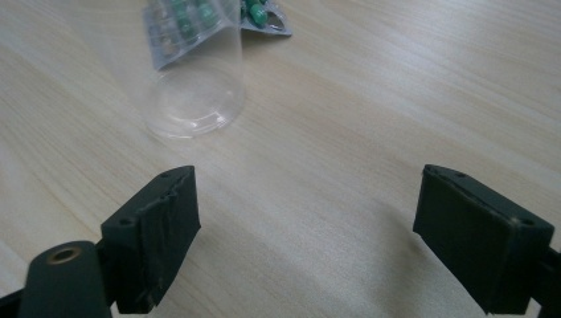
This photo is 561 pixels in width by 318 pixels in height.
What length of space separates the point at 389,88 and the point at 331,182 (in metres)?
0.063

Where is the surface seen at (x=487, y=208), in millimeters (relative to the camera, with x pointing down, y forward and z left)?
(11, 65, -47)

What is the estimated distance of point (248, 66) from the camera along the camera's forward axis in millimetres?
152

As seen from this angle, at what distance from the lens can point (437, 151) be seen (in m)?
0.127

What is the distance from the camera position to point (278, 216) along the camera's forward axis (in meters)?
0.111

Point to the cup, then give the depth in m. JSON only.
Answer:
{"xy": [199, 93], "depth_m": 0.142}

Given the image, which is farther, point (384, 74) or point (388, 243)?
point (384, 74)

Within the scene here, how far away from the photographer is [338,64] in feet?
0.503

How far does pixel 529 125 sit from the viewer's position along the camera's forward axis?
5.28 inches

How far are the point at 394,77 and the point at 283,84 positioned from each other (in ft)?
0.190

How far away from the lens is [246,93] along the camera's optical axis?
14.3 cm

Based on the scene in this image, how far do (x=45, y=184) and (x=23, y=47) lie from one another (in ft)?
0.315

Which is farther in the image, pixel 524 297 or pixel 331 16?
pixel 331 16

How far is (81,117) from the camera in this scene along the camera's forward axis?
0.135 meters

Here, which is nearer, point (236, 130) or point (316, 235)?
point (316, 235)

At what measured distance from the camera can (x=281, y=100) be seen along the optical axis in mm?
141

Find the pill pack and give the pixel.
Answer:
(218, 16)

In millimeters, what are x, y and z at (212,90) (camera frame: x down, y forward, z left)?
(-34, 143, 34)

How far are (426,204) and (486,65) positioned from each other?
4.60 inches
